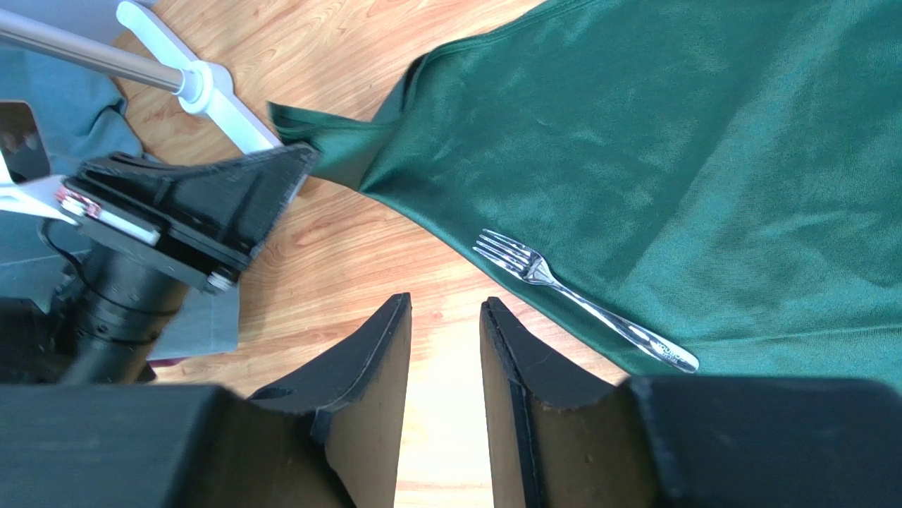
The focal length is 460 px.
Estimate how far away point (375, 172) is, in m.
0.36
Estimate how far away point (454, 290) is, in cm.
36.5
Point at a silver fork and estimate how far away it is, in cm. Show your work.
Position in the image: (521, 262)
Endpoints: (479, 236), (698, 365)
Span in pixels = √((698 − 479)² + (365 − 236)²) = 254 px
Actual span ≈ 17.0 cm
Distance from the camera = focal length × actual span / span in pixels = 460 × 17.0 / 254 = 30.8 cm
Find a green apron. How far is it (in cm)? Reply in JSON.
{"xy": [662, 136], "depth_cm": 29.2}
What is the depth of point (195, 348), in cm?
41.9
